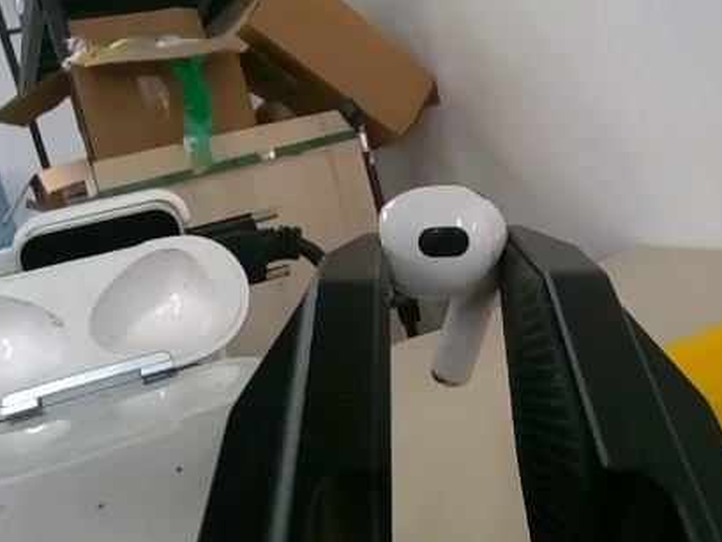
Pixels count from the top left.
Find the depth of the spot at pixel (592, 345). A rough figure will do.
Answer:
67 millimeters
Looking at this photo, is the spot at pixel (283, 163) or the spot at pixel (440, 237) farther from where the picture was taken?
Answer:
the spot at pixel (283, 163)
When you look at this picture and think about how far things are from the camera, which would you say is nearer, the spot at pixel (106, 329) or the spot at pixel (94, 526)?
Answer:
the spot at pixel (94, 526)
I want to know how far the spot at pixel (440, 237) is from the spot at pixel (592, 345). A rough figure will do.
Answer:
34 millimeters
